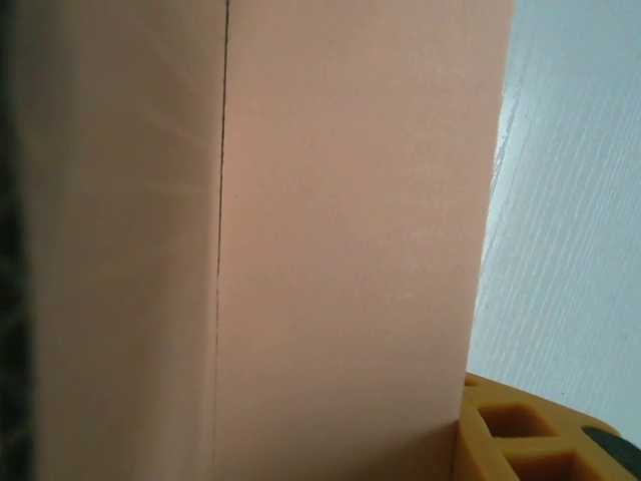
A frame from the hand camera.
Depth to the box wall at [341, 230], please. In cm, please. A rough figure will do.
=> Roughly 6 cm.
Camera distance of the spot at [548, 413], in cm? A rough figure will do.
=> Roughly 7 cm.
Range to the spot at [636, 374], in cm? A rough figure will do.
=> Roughly 18 cm.
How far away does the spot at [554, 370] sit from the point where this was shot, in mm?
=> Roughly 172 mm.
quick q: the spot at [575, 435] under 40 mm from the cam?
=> No.
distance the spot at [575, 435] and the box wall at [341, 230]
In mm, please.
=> Roughly 48 mm.
